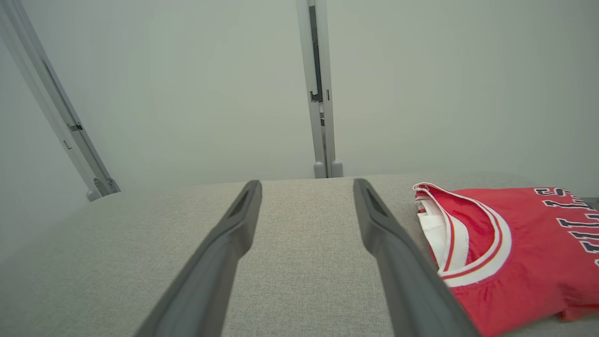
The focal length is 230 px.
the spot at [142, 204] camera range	0.524 meters.
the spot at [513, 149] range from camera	0.749 meters.
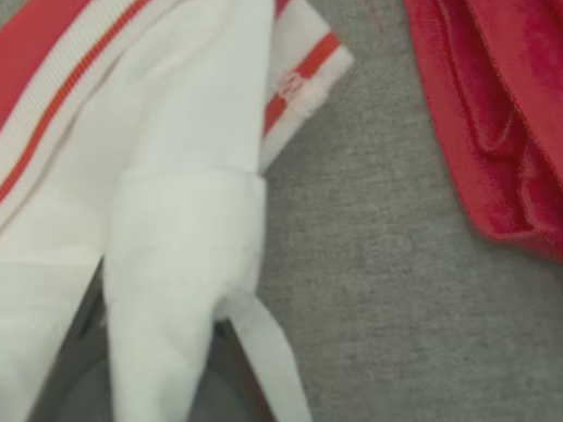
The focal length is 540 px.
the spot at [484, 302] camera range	0.122 meters.
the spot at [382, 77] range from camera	0.137 meters.
